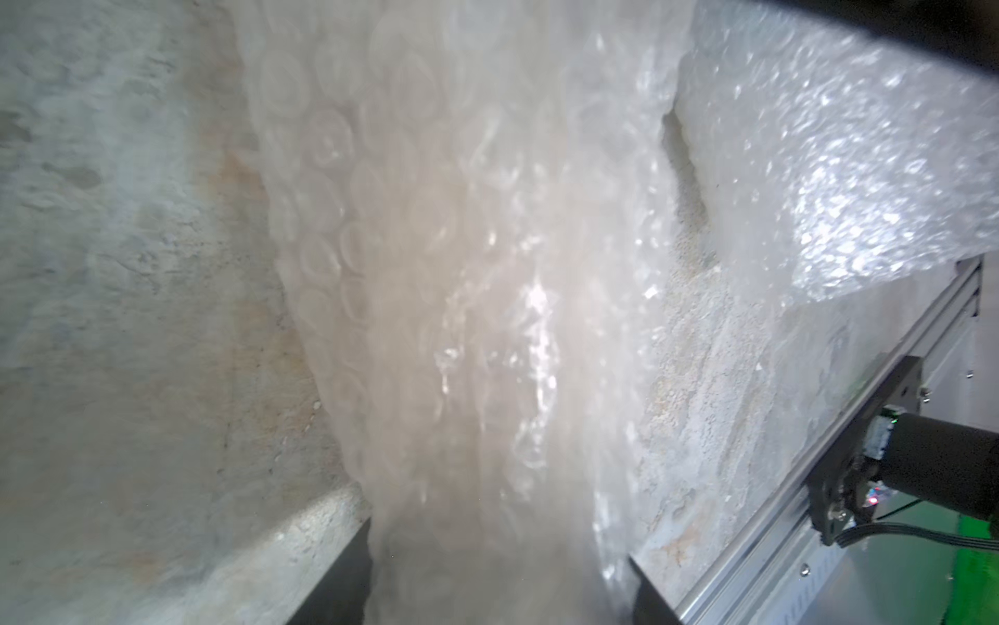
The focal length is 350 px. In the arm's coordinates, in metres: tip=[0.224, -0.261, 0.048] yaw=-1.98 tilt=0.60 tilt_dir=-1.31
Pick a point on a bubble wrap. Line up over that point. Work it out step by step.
Bubble wrap: pixel (841, 133)
Where the gripper would land: (445, 458)
Error right in the image: about 0.144 m
Error up in the image: about 0.111 m
Image right, in the arm's axes = (cos(yaw), sin(yaw)) = (cos(-1.98), sin(-1.98)) = (-0.398, -0.917)
Image up, in the arm's axes = (-sin(yaw), cos(yaw)) = (0.917, -0.398)
Move = error right * image right + error up * image up = 0.144 * (-0.398, -0.917) + 0.111 * (0.917, -0.398) = (0.044, -0.176) m
New position = tip + move = (0.224, -0.261) + (0.044, -0.176) = (0.268, -0.437) m
Length of the move = sqrt(0.044^2 + (-0.176)^2) = 0.181 m
Lined up already (within 0.02 m)? 0.181 >= 0.02, so no
